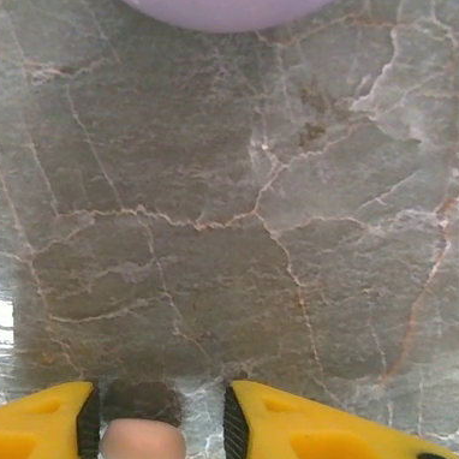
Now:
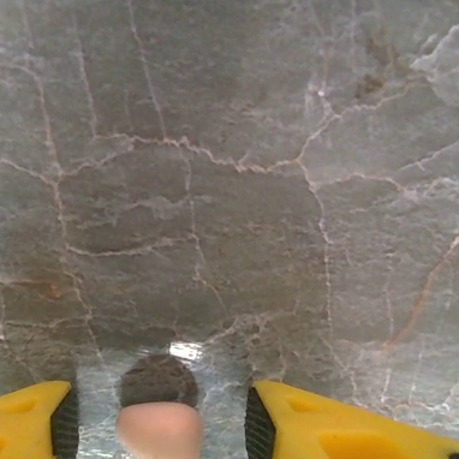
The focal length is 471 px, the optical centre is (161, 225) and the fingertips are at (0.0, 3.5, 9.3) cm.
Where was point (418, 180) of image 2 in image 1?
[381, 215]
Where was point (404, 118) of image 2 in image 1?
[353, 158]
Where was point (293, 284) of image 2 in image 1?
[273, 328]
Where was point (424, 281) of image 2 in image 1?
[409, 312]
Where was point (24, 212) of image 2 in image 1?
[7, 289]
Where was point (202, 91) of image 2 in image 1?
[149, 162]
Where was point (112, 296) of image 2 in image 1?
[99, 357]
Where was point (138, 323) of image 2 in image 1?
[129, 380]
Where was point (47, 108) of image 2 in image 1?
[11, 196]
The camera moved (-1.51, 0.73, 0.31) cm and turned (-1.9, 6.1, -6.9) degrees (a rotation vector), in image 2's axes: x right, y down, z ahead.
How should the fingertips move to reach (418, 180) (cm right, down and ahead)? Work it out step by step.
Match in image 1: (381, 215)
Lens distortion: small
With the camera's turn undone = (381, 215) rotated by (1.9, -6.1, 6.9) degrees = (323, 223)
Shift in x = 323 - 418 = -95 px
Pixels from centre = 323 - 161 = 162 px
Depth = (focal length × move right - pixels from centre × move ahead) / shift = (471 × (-1.51) - 162 × 0.31) / (-95) = (-711.21 - 50.22) / (-95) = -761.43 / (-95) = 8.0 cm
Right of the camera = (x - centre x) × depth / focal length = (418 - 161) × 8.0 / 471 = 4.4 cm
Down from the camera = (y - centre y) × depth / focal length = (180 - 225) × 8.0 / 471 = -0.8 cm
From the fingertips = (right, down, depth) - fingertips = (4.4, -0.8, 8.0) - (0.0, 3.5, 9.3) = (4.4, -4.3, -1.3) cm
Would closing now pinch that exact spot? no
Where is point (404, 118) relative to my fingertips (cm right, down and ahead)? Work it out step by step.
Match in image 1: (353, 158)
Lens distortion: small
With the camera's turn undone = (353, 158) rotated by (1.9, -6.1, 6.9) degrees = (305, 165)
Shift in x = 305 - 404 = -99 px
Pixels from centre = 305 - 161 = 144 px
Depth = (focal length × move right - pixels from centre × move ahead) / shift = (471 × (-1.51) - 144 × 0.31) / (-99) = (-711.21 - 44.64) / (-99) = -755.85 / (-99) = 7.6 cm
Right of the camera = (x - centre x) × depth / focal length = (404 - 161) × 7.6 / 471 = 3.9 cm
Down from the camera = (y - centre y) × depth / focal length = (118 - 225) × 7.6 / 471 = -1.7 cm
From the fingertips = (right, down, depth) - fingertips = (3.9, -1.7, 7.6) - (0.0, 3.5, 9.3) = (3.9, -5.2, -1.7) cm
Would closing now pinch that exact spot? no
